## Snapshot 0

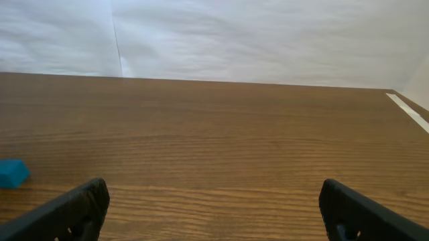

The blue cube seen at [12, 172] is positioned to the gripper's left.
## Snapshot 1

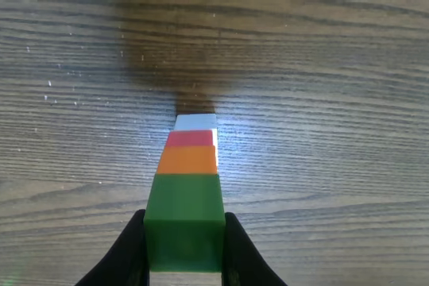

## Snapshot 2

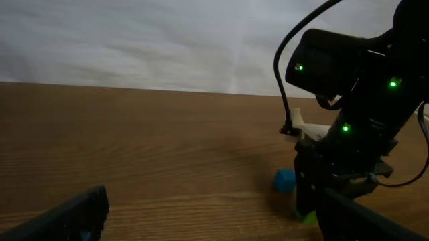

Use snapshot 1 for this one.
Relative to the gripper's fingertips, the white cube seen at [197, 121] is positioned 0 cm right, 1 cm up and 8 cm forward.
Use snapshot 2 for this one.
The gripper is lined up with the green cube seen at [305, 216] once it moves 13 cm right and 18 cm down.
